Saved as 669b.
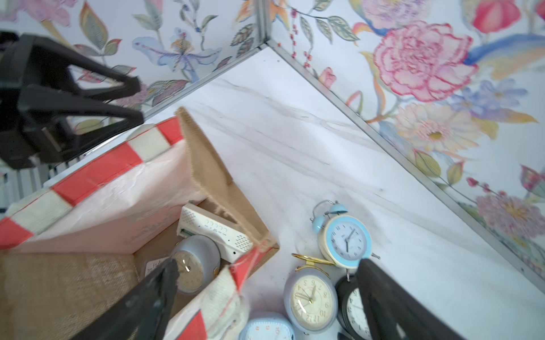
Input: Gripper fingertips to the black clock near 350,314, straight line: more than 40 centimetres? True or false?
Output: False.
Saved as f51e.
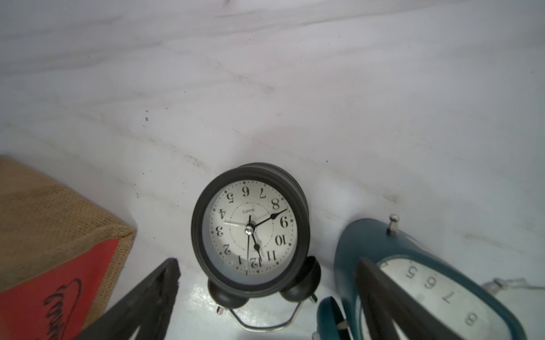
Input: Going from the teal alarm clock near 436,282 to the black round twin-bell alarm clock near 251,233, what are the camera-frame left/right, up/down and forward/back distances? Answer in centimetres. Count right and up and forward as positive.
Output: -10.8, 2.0, 2.0
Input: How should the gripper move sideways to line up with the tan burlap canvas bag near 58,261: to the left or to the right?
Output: left
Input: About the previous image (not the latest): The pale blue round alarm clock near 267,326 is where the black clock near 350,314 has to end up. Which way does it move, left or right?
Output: left
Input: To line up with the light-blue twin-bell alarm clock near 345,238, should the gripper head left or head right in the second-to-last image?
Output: right
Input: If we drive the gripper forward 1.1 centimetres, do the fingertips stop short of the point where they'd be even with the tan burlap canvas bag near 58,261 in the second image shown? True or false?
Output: True.
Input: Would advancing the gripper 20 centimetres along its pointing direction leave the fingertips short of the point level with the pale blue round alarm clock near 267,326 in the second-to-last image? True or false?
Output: False.
